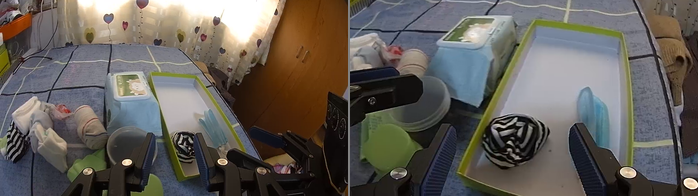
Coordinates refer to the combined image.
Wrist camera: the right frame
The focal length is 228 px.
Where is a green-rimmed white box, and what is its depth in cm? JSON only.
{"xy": [626, 76], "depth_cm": 26.7}
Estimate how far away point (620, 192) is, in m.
0.067
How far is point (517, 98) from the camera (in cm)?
28.9
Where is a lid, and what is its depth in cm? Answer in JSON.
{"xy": [390, 143], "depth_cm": 18.1}
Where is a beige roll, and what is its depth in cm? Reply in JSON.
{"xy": [414, 60], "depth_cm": 30.5}
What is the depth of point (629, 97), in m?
0.237
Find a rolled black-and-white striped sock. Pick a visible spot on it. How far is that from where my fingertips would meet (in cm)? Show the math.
Where the fingertips would meet: pixel (513, 131), depth ~ 12.9 cm
Rolled black-and-white striped sock: pixel (516, 141), depth ~ 21.5 cm
Forward = object depth - fingertip depth = 21.5 - 12.9 = 8.6 cm
Right of the fingertips ~ 0.4 cm
Down from the fingertips ~ 3.5 cm
Distance = sqrt(forward**2 + right**2 + down**2) = sqrt(8.6**2 + 0.4**2 + 3.5**2) = 9.3 cm
